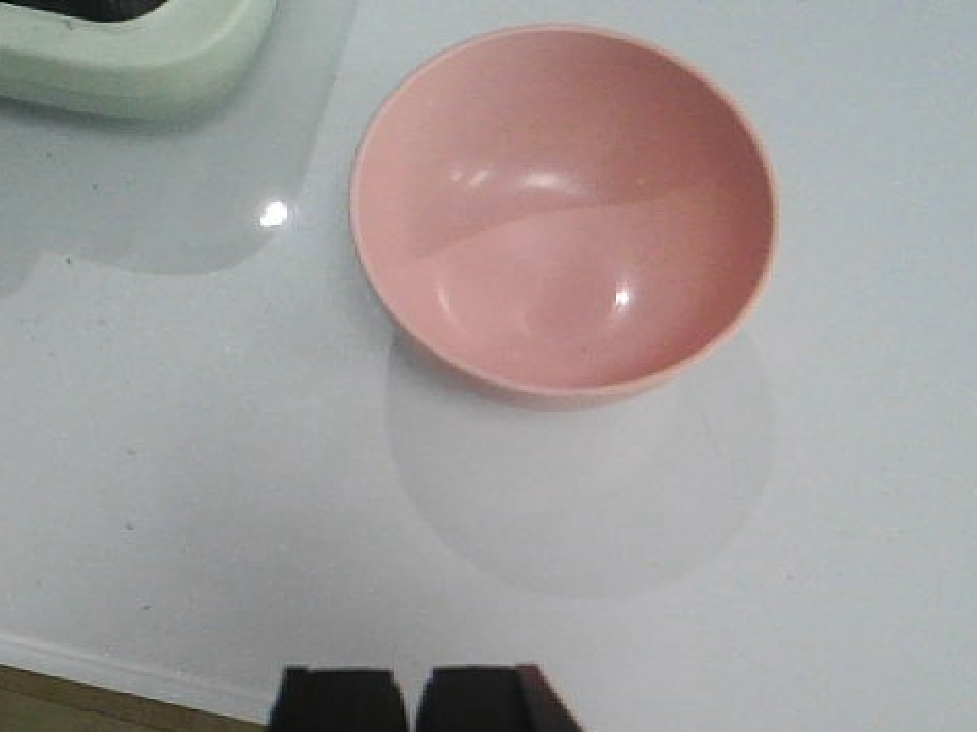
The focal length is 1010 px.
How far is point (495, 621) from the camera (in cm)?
33.9
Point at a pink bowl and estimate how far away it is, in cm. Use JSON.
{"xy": [565, 196], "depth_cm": 37.0}
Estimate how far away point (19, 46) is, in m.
0.340
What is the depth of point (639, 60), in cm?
34.0
